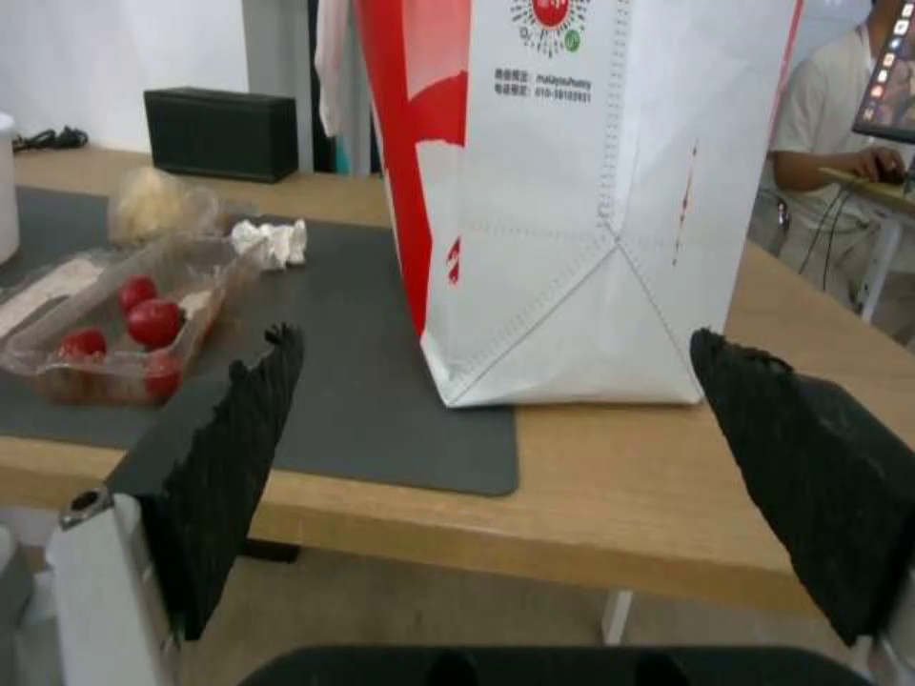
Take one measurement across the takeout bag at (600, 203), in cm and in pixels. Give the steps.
Physical span ≈ 24.5 cm
Opposite edges: (391, 203), (752, 203)
Span in pixels = 752 - 391 = 361 px
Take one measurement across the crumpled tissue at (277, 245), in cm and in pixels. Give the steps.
Physical span ≈ 7.1 cm
Opposite edges: (233, 245), (306, 245)
Span in pixels = 306 - 233 = 73 px
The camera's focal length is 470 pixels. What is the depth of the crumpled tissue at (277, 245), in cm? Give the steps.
Distance from the camera = focal length * physical span / span in pixels = 470 * 7.1 / 73 = 45.7 cm
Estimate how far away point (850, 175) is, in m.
1.340
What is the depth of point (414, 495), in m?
0.262
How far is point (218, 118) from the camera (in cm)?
73.5
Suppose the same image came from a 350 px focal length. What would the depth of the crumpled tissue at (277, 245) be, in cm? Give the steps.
Distance from the camera = focal length * physical span / span in pixels = 350 * 7.1 / 73 = 34.0 cm
